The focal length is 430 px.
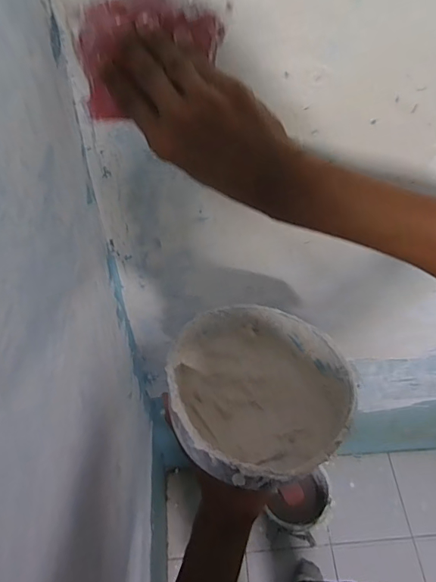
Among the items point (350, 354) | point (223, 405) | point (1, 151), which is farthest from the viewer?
point (350, 354)

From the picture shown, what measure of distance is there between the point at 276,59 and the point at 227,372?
0.322 meters

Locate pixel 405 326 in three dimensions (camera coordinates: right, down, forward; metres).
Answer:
(0.383, 0.072, 0.874)

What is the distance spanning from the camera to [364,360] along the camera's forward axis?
92.6cm

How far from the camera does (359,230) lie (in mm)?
319

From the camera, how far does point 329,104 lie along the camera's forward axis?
38.9 centimetres

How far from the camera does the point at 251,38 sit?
13.37 inches

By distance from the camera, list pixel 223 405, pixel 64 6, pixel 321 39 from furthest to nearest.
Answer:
1. pixel 223 405
2. pixel 321 39
3. pixel 64 6

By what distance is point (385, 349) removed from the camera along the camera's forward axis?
2.996 ft

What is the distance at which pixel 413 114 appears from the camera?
40.9 cm

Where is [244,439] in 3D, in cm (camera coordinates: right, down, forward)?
(2.8, 15.7, 45.1)

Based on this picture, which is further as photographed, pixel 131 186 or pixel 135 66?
pixel 131 186

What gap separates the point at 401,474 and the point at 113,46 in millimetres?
1804

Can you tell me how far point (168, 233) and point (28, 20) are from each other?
0.284 meters

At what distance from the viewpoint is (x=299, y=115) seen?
15.67 inches

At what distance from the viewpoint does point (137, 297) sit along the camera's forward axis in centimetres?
63.4

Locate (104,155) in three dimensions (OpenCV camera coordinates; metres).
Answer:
(-0.112, -0.133, 0.421)

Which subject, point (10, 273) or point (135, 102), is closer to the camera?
point (10, 273)

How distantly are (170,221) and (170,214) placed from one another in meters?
0.012

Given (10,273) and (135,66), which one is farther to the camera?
(135,66)

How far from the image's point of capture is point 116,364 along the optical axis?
1.875ft

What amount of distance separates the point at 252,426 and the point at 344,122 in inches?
12.70

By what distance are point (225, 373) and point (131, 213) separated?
0.214 m
